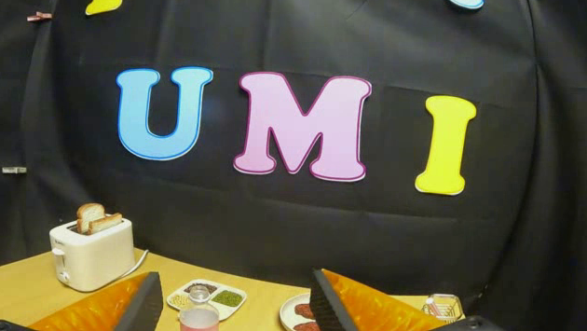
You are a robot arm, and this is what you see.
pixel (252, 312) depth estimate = 59 cm
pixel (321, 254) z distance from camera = 79 cm
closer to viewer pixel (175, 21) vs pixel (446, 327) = pixel (446, 327)
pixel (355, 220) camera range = 77 cm
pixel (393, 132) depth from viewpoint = 75 cm
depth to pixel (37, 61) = 83 cm
